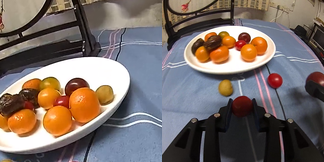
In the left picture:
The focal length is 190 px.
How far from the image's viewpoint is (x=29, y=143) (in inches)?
9.74

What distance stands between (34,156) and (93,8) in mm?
1013

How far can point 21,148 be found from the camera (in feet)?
0.649

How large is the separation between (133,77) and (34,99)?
0.180 m

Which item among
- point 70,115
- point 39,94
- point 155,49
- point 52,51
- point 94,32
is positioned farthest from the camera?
point 94,32

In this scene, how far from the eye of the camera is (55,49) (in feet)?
1.584

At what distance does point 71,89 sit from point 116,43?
291 millimetres

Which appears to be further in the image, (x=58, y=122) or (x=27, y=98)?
(x=27, y=98)

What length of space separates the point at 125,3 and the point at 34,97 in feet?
2.997

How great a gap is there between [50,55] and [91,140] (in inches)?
12.52

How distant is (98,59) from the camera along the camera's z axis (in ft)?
1.213

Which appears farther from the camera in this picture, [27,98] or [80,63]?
[80,63]

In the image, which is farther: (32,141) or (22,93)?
(22,93)

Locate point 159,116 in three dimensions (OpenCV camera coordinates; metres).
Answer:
(0.103, 0.041, 0.228)

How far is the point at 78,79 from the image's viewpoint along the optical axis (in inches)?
11.54

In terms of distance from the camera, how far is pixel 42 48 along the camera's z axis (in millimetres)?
491

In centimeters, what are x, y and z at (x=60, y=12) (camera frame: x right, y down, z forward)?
(-11.6, -40.2, 103.5)

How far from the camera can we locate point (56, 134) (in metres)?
0.229

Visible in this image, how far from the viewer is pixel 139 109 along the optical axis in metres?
0.246

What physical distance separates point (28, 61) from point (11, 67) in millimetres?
63

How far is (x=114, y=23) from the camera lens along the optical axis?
3.567ft

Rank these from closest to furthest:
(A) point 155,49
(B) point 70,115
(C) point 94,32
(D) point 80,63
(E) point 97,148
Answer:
(E) point 97,148 → (B) point 70,115 → (D) point 80,63 → (A) point 155,49 → (C) point 94,32

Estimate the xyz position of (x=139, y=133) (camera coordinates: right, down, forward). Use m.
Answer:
(0.070, 0.060, 0.209)
